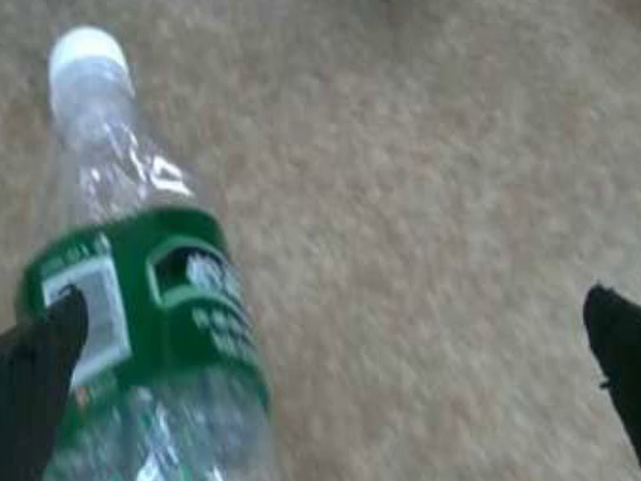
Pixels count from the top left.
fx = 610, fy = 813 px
Question: How far away does the spot at (370, 170) sit from the point where this was shot in metres? Number only.
Answer: 0.267

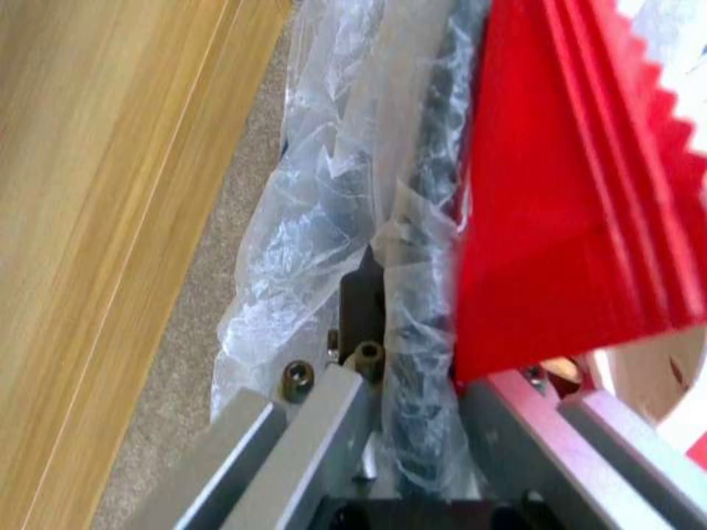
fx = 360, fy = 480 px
Question: How far away does the spot at (71, 496) sit from the point where this was shot in metres? Number only.
Answer: 0.352

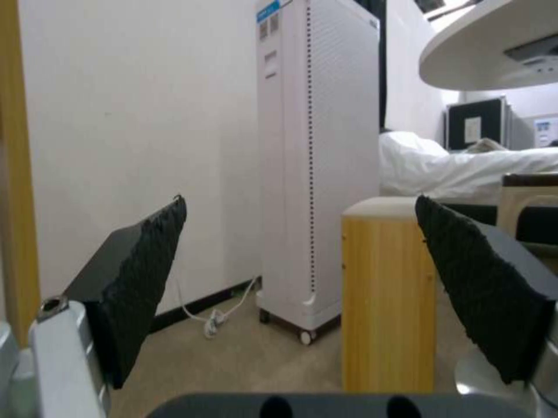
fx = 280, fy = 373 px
Question: How far away does the spot at (24, 288) sit from the point where this was shot in metres? Number only.
Answer: 0.368

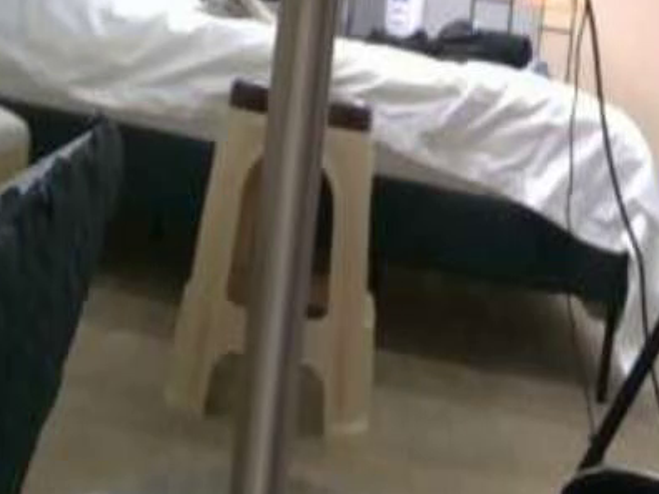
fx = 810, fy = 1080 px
Question: How far away does the spot at (398, 408) sit from the point where this was shot in metres? Number only.
Answer: 1.724

